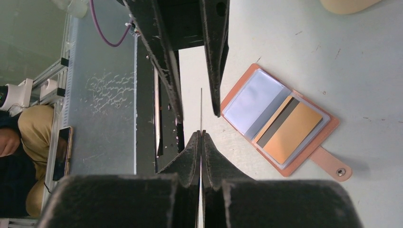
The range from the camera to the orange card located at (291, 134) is 28.5 centimeters.
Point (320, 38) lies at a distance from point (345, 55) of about 4.4 centimeters.
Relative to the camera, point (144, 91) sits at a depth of 48.4 centimeters.
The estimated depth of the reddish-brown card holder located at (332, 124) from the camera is 26.5 centimeters.
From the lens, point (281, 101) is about 30.1 centimeters away.
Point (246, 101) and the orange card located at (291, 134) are 8.4 centimeters apart.
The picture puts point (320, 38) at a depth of 29.8 centimeters.
